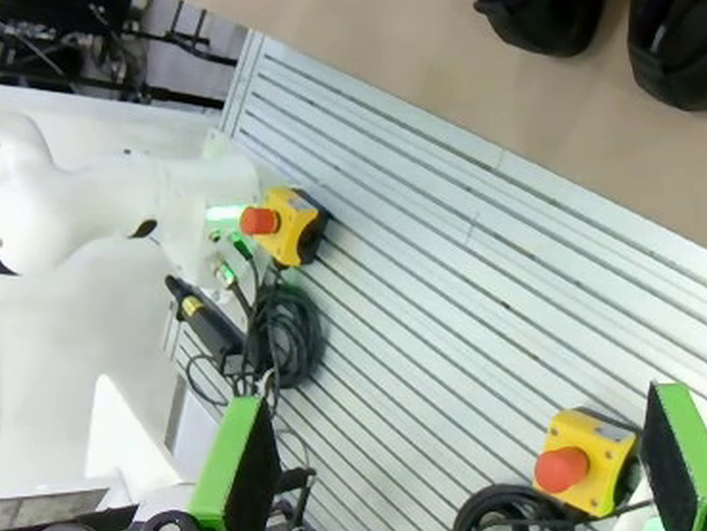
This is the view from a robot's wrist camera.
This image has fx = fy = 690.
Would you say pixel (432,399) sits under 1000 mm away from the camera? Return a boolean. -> true
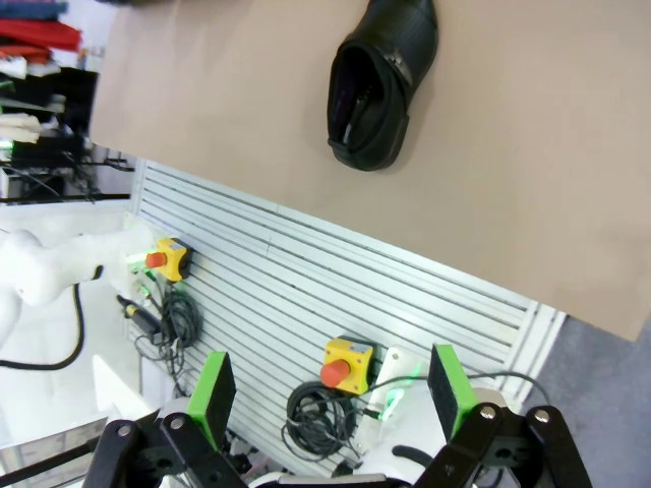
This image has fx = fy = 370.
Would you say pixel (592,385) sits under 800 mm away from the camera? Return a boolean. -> false
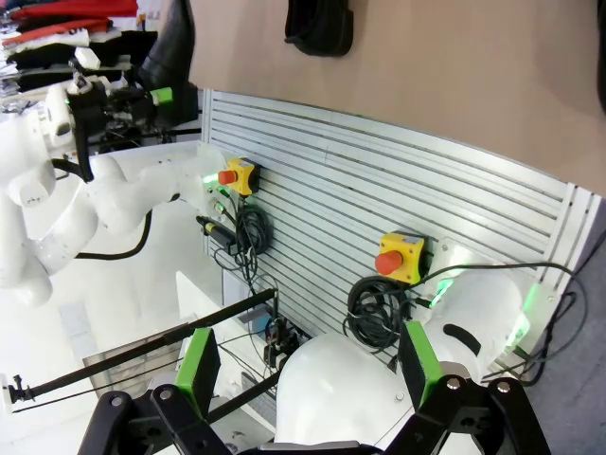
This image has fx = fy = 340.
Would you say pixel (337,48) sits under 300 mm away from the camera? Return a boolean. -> false
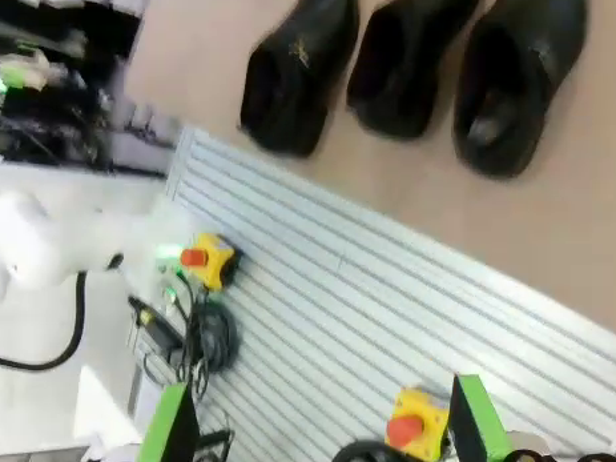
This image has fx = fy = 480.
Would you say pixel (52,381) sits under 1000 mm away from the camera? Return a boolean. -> false
